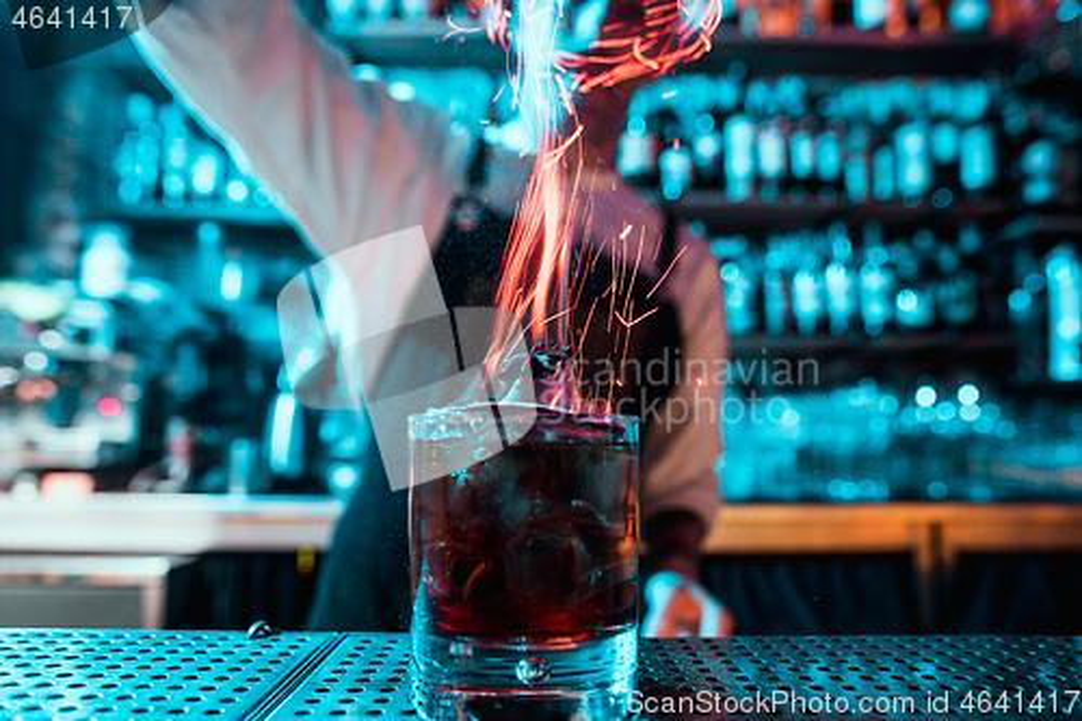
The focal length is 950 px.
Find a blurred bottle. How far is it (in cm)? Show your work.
Position in the image: (1028, 317)
Opposite edges: (1026, 247), (1031, 382)
Size in pixels = sqrt((1031 - 1026)^2 + (382 - 247)^2) = 135 px
True size: about 34.1 cm
Depth = focal length * true size / size in pixels = 950 * 34.1 / 135 = 240.0 cm
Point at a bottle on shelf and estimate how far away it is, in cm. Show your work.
Position in the image: (840, 282)
Opposite edges: (840, 224), (842, 334)
Size in pixels = sqrt((842 - 840)^2 + (334 - 224)^2) = 110 px
True size: about 27.8 cm
Depth = focal length * true size / size in pixels = 950 * 27.8 / 110 = 240.1 cm
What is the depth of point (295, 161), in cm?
111.4
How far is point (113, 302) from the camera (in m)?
2.172
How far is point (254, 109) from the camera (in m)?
1.094
